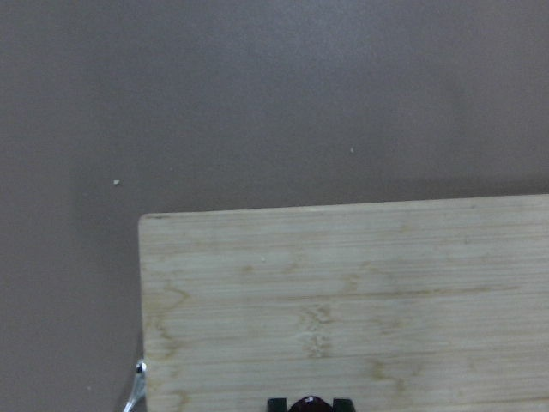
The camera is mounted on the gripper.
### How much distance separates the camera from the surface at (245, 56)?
~18.9 centimeters.

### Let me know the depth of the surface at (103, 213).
~18.5 centimeters.

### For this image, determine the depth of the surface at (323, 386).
~16.6 centimeters.

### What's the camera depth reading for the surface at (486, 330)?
~16.8 centimeters.

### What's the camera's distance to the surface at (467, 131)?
~18.9 centimeters.

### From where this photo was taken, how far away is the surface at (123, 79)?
~18.8 centimeters.

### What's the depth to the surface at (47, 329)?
~18.3 centimeters.

